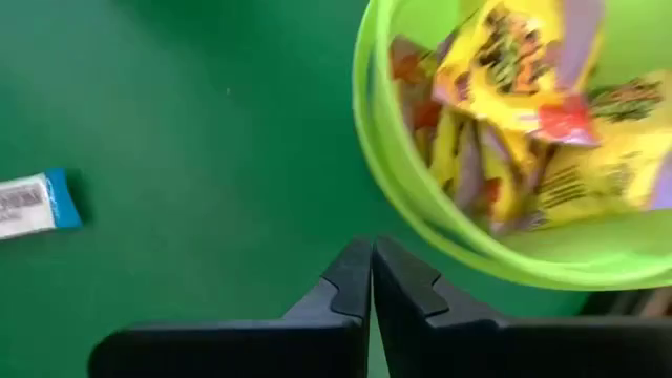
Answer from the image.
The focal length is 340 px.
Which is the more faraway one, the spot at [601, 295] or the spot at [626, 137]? Probably the spot at [601, 295].
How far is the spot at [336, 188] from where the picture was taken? 21.5 cm or so.
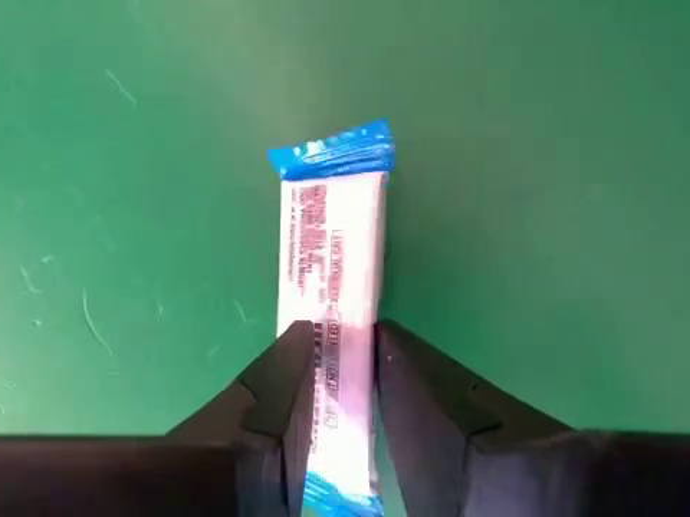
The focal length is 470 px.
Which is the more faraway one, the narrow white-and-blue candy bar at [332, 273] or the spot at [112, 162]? Probably the spot at [112, 162].
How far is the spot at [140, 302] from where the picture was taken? 13.0 cm or so.
